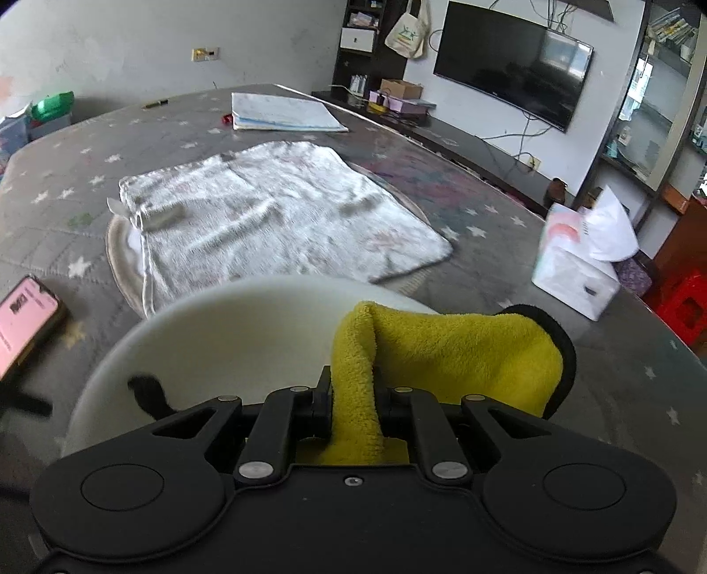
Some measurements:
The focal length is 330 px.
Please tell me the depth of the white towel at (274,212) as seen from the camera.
30.4 cm.
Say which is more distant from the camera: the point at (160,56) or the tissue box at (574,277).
The point at (160,56).
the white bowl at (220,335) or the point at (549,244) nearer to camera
The white bowl at (220,335).
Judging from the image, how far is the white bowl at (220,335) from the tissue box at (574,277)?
31.1 cm.
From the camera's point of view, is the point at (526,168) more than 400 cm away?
No.
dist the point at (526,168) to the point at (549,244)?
205.6 cm.
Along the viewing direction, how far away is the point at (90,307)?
19.3 cm.
